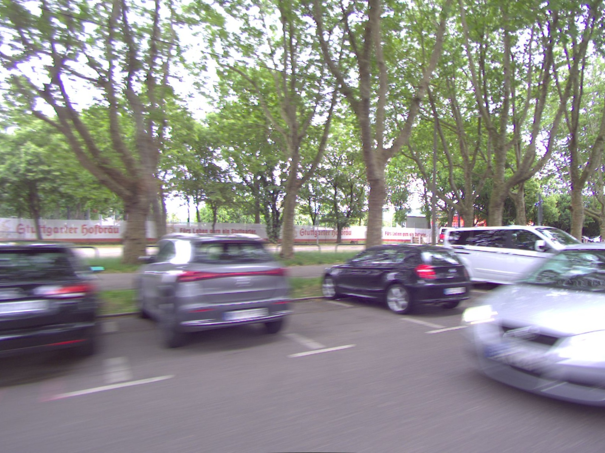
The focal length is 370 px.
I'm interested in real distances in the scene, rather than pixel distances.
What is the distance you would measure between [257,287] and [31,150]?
102ft

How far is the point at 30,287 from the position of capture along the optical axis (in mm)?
4023

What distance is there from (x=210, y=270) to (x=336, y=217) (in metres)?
40.1

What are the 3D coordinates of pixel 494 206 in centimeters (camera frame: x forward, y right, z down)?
(1645, 862, -88)

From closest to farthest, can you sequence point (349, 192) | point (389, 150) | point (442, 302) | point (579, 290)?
point (579, 290)
point (442, 302)
point (389, 150)
point (349, 192)

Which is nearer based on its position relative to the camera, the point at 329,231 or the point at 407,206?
the point at 329,231

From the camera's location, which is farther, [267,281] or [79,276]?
[267,281]

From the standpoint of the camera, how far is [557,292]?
4035 millimetres

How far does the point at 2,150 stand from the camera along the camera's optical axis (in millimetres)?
29464

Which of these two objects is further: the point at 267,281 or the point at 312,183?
the point at 312,183

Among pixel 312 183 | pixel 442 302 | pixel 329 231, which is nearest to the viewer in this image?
pixel 442 302

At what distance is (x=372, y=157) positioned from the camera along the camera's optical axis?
1262 centimetres

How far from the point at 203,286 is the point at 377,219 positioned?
29.8 ft

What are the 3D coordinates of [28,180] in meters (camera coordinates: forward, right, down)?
(31.67, -22.66, -3.67)

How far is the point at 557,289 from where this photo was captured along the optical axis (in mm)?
4056

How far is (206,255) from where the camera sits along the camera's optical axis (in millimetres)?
5359

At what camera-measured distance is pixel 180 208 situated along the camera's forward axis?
4190 cm

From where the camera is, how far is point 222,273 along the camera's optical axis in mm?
5093

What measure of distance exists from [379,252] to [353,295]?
175 cm

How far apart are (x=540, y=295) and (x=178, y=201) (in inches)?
1577

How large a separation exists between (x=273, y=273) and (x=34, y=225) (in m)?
34.5

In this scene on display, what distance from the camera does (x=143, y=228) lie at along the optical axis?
1623 centimetres

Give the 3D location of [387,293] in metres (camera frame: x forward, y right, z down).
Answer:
(7.80, 1.80, 1.36)
